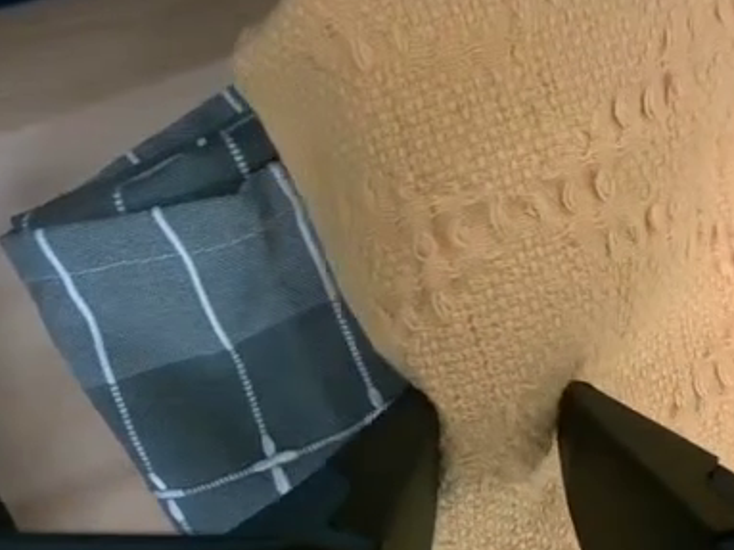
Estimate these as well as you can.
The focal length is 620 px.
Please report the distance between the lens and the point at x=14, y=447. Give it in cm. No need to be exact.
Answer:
18 centimetres.
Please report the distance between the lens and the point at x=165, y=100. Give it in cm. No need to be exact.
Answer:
18 centimetres.
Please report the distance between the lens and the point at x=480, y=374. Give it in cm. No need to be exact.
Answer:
10 centimetres.
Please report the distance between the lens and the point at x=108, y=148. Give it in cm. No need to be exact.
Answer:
18 centimetres.
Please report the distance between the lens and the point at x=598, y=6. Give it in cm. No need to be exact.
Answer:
10 centimetres.
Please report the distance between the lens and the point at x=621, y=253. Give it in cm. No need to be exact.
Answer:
10 centimetres.
